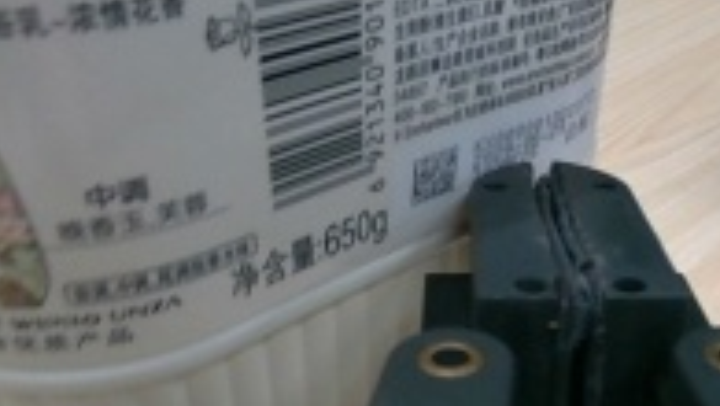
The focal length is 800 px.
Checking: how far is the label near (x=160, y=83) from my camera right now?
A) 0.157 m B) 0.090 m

B

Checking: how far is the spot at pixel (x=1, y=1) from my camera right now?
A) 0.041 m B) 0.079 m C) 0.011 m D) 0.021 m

B

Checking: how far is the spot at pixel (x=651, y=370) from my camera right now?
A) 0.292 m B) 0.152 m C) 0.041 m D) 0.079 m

D

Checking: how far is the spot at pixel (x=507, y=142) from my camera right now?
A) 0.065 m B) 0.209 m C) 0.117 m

C

